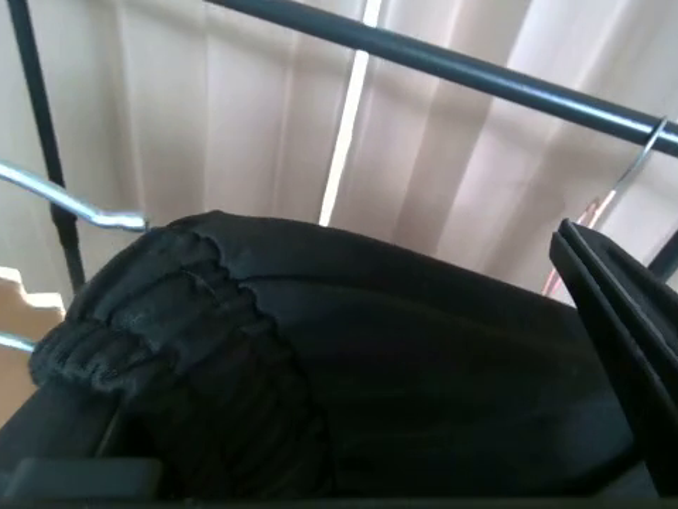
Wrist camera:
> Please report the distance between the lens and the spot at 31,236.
About 121.9 centimetres
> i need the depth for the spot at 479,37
About 56.2 centimetres
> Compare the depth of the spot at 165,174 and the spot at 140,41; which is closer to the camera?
The spot at 140,41
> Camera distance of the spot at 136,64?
About 75.1 centimetres
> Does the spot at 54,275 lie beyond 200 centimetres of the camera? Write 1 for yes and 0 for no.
0
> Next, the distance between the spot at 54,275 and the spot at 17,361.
About 25.5 centimetres
